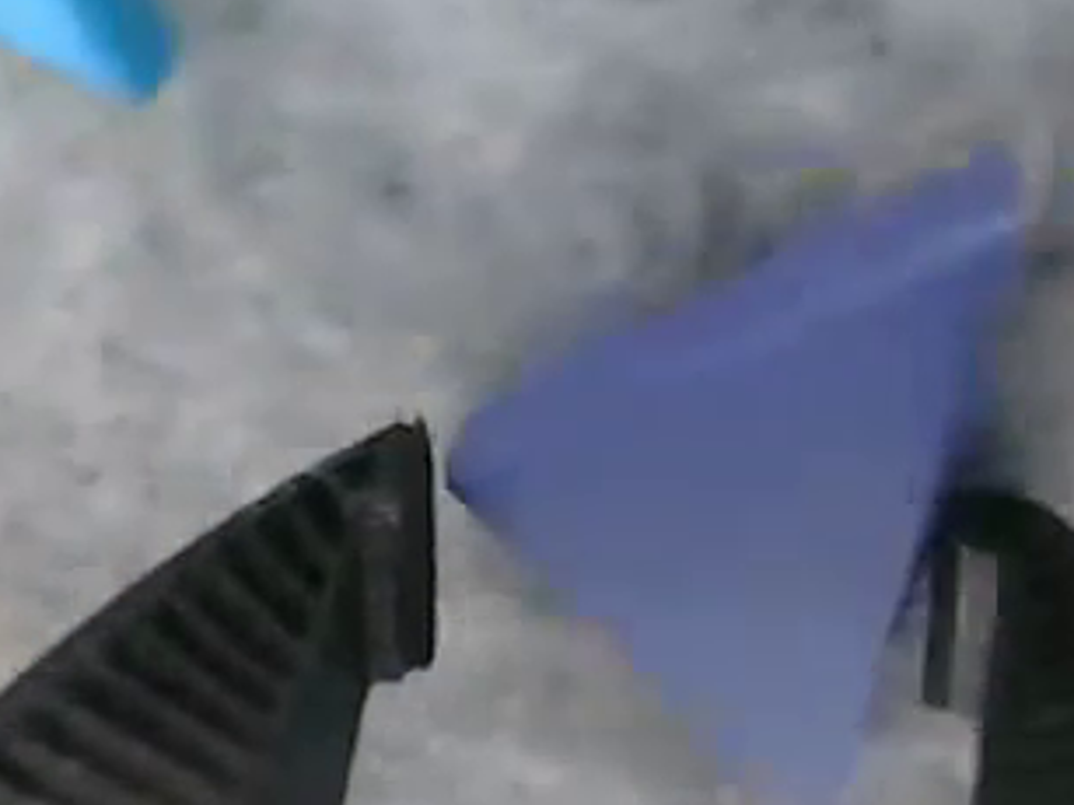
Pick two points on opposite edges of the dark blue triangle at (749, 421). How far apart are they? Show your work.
Real size: about 3.0 cm
Edge pixels: (560, 351), (944, 494)
Size in pixels = sqrt((944 - 560)^2 + (494 - 351)^2) = 410 px
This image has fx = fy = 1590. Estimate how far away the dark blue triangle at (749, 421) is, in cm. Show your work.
Depth = focal length * real size / size in pixels = 1590 * 3.0 / 410 = 11.6 cm
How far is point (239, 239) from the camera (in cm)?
12.1
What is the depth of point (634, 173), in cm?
11.0
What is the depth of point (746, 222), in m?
0.11
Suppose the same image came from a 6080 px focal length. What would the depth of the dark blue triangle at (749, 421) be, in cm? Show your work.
Depth = focal length * real size / size in pixels = 6080 * 3.0 / 410 = 44.5 cm
